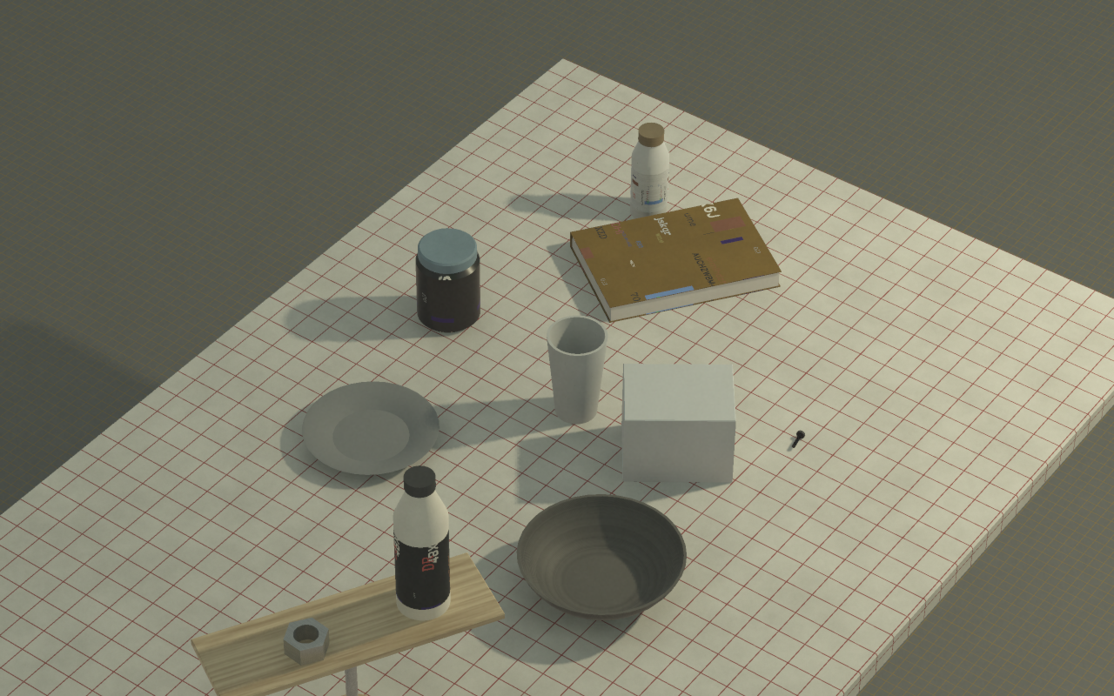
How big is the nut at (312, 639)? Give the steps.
Actual span ≈ 4.3 cm
Opposite edges: (284, 646), (328, 636)
Apparent span = sqrt((328 - 284)^2 + (646 - 636)^2) = 45 px
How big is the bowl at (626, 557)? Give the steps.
Actual span ≈ 17.3 cm
Opposite edges: (517, 557), (686, 557)
Apparent span = 686 - 517 = 169 px
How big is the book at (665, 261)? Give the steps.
Actual span ≈ 21.1 cm
Opposite edges: (586, 278), (763, 241)
Apparent span = sqrt((763 - 586)^2 + (278 - 241)^2) = 181 px
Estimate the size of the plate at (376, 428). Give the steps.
Actual span ≈ 14.8 cm
Opposite edges: (302, 428), (439, 428)
Apparent span = 439 - 302 = 137 px
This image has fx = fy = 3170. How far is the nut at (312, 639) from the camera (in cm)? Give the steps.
Depth = focal length * actual span / apparent span = 3170 * 4.3 / 45 = 302.9 cm
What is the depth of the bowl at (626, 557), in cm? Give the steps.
Depth = focal length * actual span / apparent span = 3170 * 17.3 / 169 = 324.5 cm
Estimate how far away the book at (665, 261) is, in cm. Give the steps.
Depth = focal length * actual span / apparent span = 3170 * 21.1 / 181 = 369.5 cm
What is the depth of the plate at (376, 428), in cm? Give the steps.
Depth = focal length * actual span / apparent span = 3170 * 14.8 / 137 = 342.5 cm
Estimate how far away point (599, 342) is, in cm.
342.6
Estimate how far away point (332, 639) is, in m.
3.025
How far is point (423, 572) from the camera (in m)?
3.000
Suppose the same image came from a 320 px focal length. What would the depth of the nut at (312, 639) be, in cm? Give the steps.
Depth = focal length * actual span / apparent span = 320 * 4.3 / 45 = 30.6 cm
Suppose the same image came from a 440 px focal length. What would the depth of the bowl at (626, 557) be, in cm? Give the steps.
Depth = focal length * actual span / apparent span = 440 * 17.3 / 169 = 45.0 cm
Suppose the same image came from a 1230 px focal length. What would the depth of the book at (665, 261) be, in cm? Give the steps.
Depth = focal length * actual span / apparent span = 1230 * 21.1 / 181 = 143.4 cm
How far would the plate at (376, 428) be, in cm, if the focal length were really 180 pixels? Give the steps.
Depth = focal length * actual span / apparent span = 180 * 14.8 / 137 = 19.4 cm
